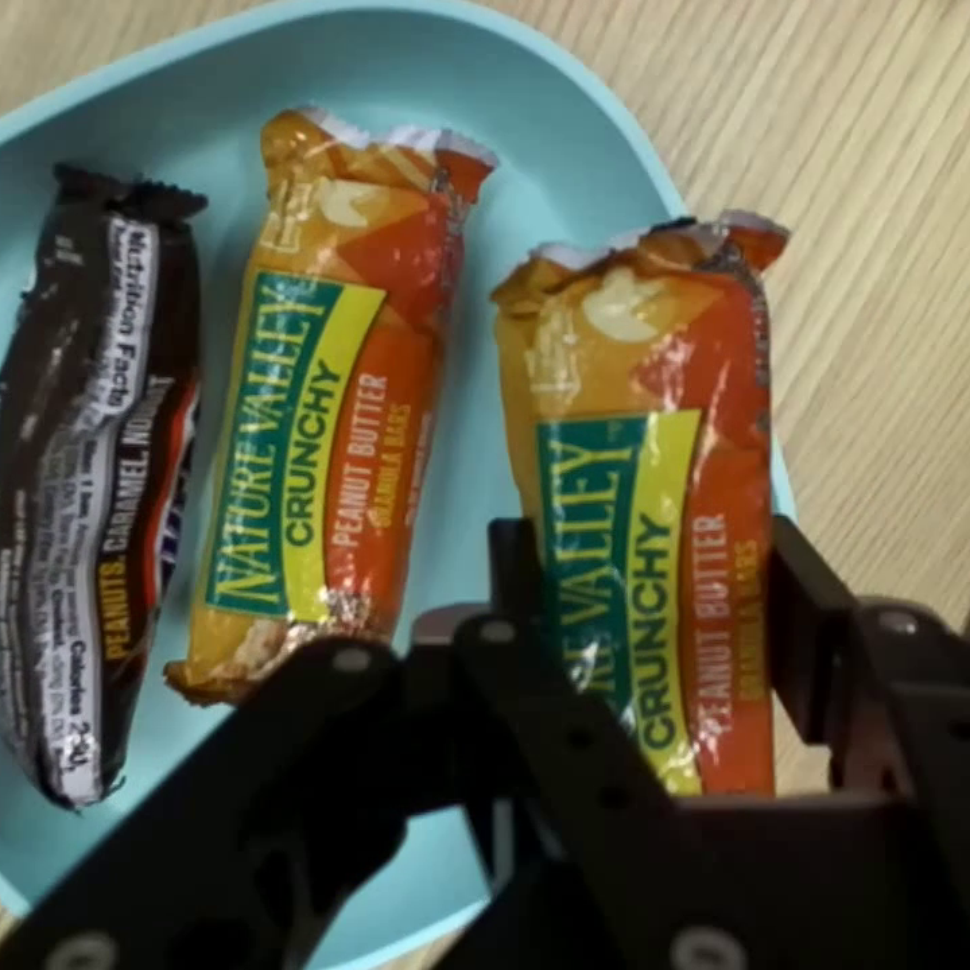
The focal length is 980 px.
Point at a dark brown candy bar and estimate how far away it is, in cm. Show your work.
Position in the image: (92, 422)
Opposite edges: (40, 788), (126, 182)
Apparent size = √((126 − 40)² + (788 − 182)²) = 612 px
True size ≈ 11.2 cm
Depth = focal length × true size ÷ apparent size = 980 × 11.2 ÷ 612 = 17.9 cm
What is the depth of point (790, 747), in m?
0.261
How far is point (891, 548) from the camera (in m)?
0.255
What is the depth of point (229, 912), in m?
0.081
